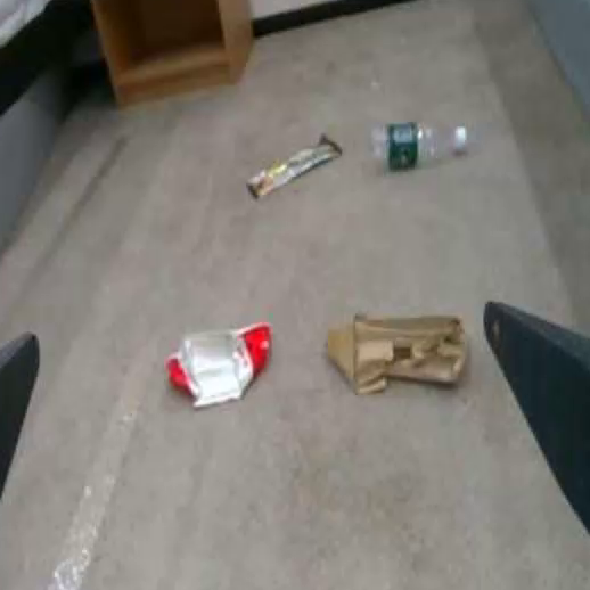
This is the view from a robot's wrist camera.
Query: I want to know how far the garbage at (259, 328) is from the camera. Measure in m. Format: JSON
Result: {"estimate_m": 0.84}
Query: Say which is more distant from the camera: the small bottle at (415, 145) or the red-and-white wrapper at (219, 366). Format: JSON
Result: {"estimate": "small bottle"}
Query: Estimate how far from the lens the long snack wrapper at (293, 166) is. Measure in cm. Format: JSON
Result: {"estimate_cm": 120}
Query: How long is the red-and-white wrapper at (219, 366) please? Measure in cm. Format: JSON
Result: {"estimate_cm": 15}
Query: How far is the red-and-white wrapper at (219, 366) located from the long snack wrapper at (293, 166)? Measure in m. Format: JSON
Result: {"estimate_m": 0.50}
